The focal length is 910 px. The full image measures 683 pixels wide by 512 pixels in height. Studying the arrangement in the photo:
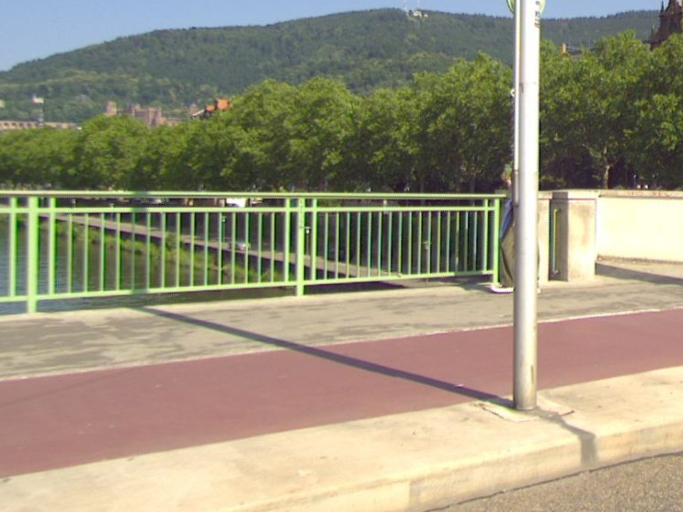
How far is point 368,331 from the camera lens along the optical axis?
7.75 m

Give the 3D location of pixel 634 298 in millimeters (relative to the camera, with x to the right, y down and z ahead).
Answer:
(3088, 455, 9323)

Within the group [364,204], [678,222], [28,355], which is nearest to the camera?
[28,355]

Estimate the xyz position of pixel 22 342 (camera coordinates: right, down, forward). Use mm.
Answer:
(-2265, 591, 7487)

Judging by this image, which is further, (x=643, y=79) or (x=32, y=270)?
(x=643, y=79)

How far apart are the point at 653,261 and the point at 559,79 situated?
187 ft

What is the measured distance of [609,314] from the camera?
8287mm

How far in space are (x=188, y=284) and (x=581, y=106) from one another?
6097 centimetres

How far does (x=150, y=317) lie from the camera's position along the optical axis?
8558mm

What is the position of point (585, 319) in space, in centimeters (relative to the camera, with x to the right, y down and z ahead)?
(222, 57, 816)

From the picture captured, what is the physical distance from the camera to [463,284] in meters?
10.6

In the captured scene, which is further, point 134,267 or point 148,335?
point 134,267

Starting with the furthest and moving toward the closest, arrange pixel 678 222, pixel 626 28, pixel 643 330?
1. pixel 626 28
2. pixel 678 222
3. pixel 643 330

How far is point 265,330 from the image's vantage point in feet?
25.5

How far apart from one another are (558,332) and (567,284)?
123 inches

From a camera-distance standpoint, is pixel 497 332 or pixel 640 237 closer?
pixel 497 332

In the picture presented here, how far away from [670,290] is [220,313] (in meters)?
4.97

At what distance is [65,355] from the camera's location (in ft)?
23.1

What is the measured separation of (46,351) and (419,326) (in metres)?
2.79

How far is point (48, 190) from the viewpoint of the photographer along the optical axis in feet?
28.8

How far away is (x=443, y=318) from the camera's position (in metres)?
8.37

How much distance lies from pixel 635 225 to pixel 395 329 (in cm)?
721

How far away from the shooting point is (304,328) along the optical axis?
7.85 m
